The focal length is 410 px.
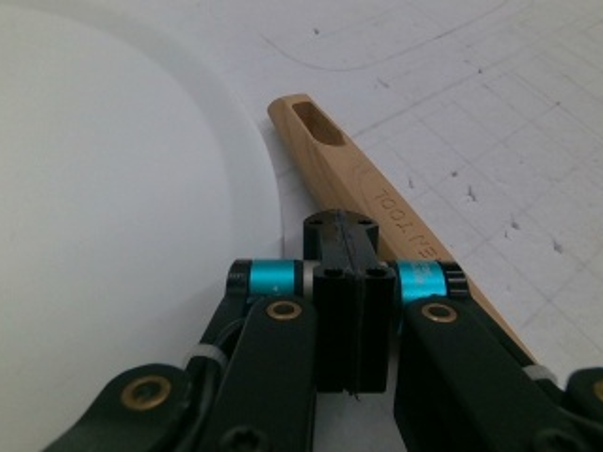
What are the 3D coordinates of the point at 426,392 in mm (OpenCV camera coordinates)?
(19, 25, 61)

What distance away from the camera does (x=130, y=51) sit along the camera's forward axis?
13.5 centimetres

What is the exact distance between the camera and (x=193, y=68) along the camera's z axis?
0.444ft

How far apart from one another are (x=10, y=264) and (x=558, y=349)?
139 mm

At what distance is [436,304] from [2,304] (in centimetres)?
8.9

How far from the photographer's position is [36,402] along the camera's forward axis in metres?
0.078

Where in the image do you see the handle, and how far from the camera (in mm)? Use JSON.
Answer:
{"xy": [351, 164], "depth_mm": 102}

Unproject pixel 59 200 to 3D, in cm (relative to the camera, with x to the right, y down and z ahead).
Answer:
(-6.1, -0.6, 10.2)

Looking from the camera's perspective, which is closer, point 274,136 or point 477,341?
point 477,341

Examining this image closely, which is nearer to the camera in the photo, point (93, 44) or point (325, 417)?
point (325, 417)

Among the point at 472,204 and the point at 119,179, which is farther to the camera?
the point at 472,204

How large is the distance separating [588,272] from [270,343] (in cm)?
11.2

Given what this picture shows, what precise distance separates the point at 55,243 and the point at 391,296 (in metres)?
0.078

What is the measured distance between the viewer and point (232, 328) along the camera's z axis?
0.232 feet

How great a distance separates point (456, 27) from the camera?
0.187 m

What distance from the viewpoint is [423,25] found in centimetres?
18.4

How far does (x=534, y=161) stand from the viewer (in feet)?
0.482

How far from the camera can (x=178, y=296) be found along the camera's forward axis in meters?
0.093
